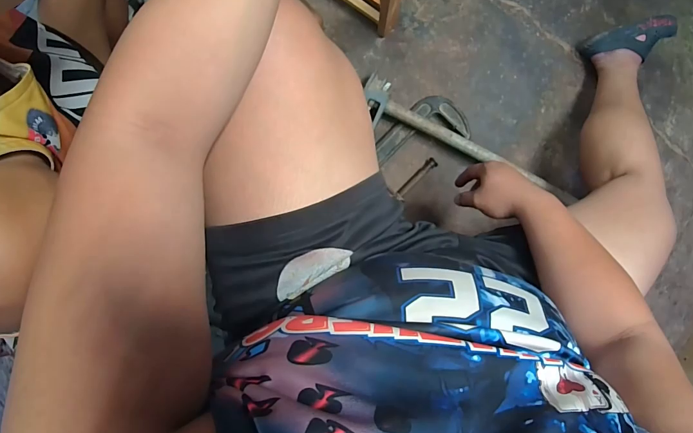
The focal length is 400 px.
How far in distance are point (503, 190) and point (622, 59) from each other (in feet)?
1.681

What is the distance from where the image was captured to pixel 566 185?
2.510ft

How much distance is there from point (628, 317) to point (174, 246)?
0.423 metres

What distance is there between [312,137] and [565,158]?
0.673m

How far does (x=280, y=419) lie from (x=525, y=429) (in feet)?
0.475

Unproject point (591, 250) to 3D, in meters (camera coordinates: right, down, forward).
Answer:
(0.287, 0.048, 0.405)

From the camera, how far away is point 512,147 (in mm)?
771

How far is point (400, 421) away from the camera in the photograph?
0.186 metres

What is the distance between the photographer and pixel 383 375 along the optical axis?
21.7 cm

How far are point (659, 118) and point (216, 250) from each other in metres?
1.013

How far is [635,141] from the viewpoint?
1.787 ft

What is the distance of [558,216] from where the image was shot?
44.8 centimetres

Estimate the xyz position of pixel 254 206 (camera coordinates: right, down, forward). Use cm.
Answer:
(-7.7, -0.7, 32.5)

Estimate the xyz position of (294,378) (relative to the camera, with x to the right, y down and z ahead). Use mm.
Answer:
(-29, 88, 203)

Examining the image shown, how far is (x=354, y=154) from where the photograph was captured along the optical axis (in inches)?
14.73

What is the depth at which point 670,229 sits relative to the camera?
0.469 m

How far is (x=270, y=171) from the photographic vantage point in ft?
1.032

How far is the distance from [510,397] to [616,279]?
0.798 ft
